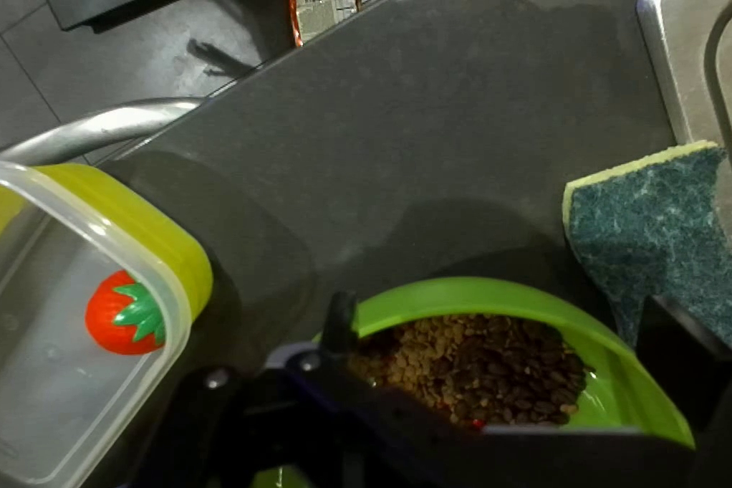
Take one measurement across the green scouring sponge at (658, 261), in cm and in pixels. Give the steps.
True span ≈ 6.2 cm
Edges: (592, 278), (727, 245)
Span in the image = √((727 - 592)² + (278 - 245)²) = 139 px
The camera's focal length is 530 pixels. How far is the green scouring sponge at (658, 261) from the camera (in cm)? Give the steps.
Depth = focal length × true span / span in the image = 530 × 6.2 / 139 = 23.6 cm
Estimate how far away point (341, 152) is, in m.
0.257
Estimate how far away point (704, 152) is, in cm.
22.8
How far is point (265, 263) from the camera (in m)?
0.276
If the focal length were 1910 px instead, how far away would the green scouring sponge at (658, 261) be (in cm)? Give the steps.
Depth = focal length × true span / span in the image = 1910 × 6.2 / 139 = 85.2 cm
